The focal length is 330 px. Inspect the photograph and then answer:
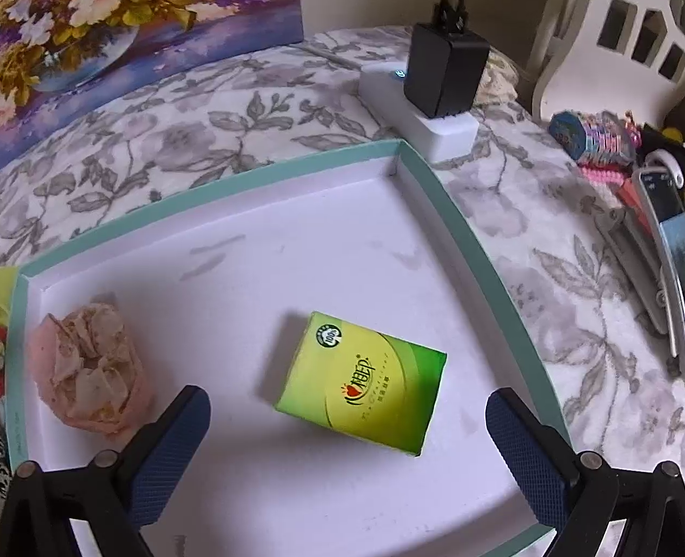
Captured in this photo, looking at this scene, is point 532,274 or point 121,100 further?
point 121,100

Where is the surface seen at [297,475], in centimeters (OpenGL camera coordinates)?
(-2.1, -9.2, -13.6)

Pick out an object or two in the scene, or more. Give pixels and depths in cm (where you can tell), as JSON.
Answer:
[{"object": "white openwork stand", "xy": [637, 2]}, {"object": "phone", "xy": [680, 257]}, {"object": "crumpled pink scrunchie", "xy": [91, 370]}, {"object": "black adapter", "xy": [442, 84], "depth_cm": 18.7}, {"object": "green tissue pack", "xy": [364, 381], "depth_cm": 13.3}]

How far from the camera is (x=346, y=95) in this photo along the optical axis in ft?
0.908

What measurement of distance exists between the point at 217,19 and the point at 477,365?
441 mm

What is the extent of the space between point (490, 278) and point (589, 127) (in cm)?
22.9

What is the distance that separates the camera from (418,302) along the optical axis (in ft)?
0.586

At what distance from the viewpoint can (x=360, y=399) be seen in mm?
130

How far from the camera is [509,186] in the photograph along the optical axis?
0.747ft

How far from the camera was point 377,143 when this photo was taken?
0.198 metres

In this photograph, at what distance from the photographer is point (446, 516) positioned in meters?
0.124

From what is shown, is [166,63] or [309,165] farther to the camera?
[166,63]

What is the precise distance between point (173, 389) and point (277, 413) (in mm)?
59

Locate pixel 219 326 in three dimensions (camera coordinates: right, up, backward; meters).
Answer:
(-0.067, -0.026, -0.171)

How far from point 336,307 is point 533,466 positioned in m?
0.126

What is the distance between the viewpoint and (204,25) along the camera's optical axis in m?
0.290

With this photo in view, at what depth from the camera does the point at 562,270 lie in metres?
0.192

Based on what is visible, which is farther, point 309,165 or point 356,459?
point 309,165
